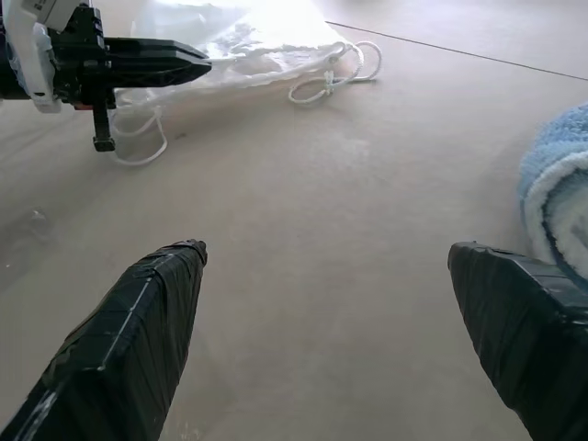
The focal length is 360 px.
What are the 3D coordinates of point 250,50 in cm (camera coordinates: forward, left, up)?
(28.7, 3.1, 13.7)

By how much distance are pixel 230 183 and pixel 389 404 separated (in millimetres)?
152

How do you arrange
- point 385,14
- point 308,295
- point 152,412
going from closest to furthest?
point 152,412 → point 308,295 → point 385,14

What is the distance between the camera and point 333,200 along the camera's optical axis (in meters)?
0.20

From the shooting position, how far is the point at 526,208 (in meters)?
0.14

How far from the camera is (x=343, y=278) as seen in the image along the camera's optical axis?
0.17 meters

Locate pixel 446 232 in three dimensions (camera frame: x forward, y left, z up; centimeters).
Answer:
(17.4, -7.6, -0.6)

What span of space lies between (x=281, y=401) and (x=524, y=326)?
0.09 metres

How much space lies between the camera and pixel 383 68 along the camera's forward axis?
0.28 m

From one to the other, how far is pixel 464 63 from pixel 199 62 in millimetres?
194

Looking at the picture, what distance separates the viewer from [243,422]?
12.5 centimetres

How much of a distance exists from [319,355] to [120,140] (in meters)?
0.22

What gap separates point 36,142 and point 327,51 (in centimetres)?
24.3

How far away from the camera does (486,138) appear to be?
211 millimetres

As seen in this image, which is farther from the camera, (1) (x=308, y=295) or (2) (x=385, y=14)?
(2) (x=385, y=14)

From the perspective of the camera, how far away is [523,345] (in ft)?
0.22

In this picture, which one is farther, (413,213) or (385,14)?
(385,14)

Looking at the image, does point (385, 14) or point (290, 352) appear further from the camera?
point (385, 14)

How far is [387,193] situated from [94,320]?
167 millimetres

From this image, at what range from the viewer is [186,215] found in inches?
8.28

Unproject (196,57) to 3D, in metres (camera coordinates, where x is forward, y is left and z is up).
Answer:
(0.262, 0.068, 0.120)

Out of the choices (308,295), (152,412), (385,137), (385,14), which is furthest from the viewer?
(385,14)

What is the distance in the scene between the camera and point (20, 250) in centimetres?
21.0
